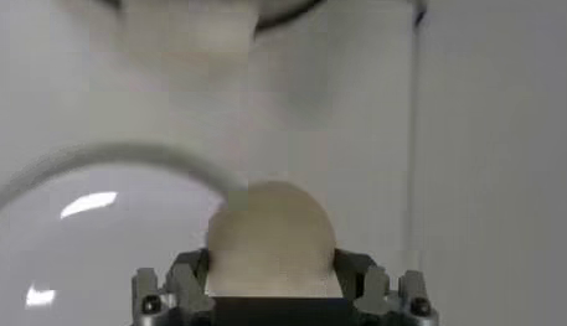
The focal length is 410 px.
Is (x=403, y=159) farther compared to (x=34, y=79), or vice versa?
(x=403, y=159)

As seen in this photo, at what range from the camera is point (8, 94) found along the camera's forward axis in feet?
1.22

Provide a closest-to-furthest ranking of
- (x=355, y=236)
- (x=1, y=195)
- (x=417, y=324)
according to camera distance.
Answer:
1. (x=417, y=324)
2. (x=1, y=195)
3. (x=355, y=236)

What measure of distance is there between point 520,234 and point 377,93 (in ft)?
0.92

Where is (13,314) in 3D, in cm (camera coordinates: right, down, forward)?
(-25.1, 14.0, 35.5)

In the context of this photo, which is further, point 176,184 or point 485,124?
point 485,124

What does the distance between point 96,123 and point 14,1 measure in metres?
0.14

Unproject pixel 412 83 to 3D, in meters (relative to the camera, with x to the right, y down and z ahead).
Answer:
(0.164, -0.102, 0.535)

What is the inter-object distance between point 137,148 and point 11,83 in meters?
0.13

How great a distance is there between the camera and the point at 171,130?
1.395 feet

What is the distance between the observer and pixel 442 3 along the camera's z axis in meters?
0.56

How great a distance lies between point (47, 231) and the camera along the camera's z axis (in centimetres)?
37.0

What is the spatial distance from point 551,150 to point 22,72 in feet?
2.23

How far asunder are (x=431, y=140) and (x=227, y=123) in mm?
266

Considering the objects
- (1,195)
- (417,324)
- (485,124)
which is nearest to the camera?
(417,324)

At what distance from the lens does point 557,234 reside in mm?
599

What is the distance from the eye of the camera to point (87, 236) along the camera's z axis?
383mm

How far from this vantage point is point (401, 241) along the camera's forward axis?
0.52 metres

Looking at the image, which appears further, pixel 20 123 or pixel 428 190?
pixel 428 190

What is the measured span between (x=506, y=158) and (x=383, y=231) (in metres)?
0.21

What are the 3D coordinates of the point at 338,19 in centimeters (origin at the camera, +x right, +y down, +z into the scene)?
(6.6, -17.7, 50.4)

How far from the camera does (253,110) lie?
0.46 metres

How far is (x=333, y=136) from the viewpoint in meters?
0.49
